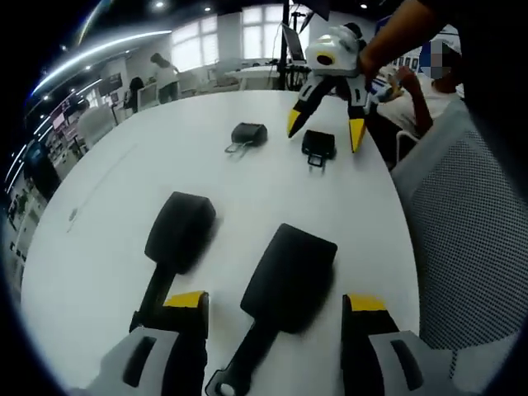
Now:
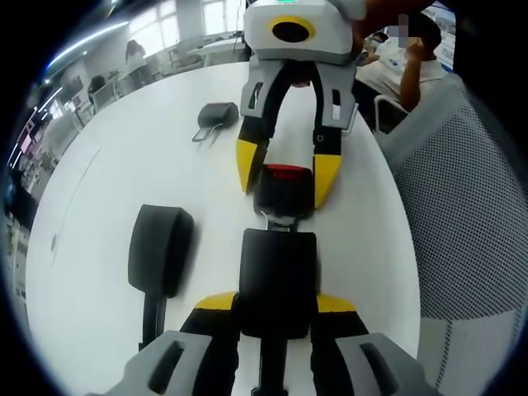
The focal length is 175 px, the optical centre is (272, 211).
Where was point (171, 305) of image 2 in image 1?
[178, 281]
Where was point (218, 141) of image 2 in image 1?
[247, 155]
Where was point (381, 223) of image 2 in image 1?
[384, 237]
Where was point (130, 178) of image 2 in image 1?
[163, 174]
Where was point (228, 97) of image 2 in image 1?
[260, 120]
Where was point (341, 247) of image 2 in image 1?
[344, 254]
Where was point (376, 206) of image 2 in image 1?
[381, 223]
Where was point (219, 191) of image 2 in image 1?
[242, 195]
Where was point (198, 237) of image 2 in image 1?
[217, 228]
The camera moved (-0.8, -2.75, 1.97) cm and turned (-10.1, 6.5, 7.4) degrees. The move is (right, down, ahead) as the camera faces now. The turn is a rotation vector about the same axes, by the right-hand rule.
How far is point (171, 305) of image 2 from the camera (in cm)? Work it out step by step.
In image 1: (178, 281)
Lens distortion: too large to triangulate
Depth ≈ 11.6 cm
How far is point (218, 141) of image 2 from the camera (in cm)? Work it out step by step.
In image 1: (247, 155)
Lens distortion: too large to triangulate
Depth ≈ 21.0 cm
